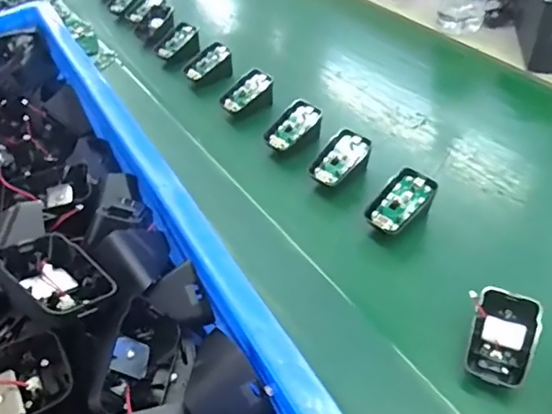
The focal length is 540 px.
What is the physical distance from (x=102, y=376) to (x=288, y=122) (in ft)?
1.332

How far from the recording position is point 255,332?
0.954 ft

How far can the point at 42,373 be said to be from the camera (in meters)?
0.299

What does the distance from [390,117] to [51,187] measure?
0.402m

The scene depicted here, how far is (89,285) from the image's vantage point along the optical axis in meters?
0.312

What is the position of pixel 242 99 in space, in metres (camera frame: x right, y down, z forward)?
(-0.042, -0.136, 0.680)

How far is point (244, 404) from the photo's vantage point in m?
0.283

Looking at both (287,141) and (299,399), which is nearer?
(299,399)

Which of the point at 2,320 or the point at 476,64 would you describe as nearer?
the point at 2,320

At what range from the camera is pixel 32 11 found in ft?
2.131

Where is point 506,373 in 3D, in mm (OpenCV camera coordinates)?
(172, 124, 401)

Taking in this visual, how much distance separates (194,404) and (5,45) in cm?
53.3

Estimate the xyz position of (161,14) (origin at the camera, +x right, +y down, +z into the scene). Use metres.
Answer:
(-0.186, -0.313, 0.869)

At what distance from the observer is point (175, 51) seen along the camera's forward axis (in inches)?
31.85

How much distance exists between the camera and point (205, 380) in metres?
0.285

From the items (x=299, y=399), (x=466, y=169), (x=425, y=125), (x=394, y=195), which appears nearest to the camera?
(x=299, y=399)

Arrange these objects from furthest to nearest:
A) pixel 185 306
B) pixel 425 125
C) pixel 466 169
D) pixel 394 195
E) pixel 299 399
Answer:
pixel 425 125 → pixel 466 169 → pixel 394 195 → pixel 185 306 → pixel 299 399

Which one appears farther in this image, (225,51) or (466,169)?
(225,51)

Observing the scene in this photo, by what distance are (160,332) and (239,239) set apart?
22.1 centimetres

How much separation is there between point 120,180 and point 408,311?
0.959 feet

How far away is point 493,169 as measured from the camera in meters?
0.575

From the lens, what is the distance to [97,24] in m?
0.947

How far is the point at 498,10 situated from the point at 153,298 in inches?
27.95
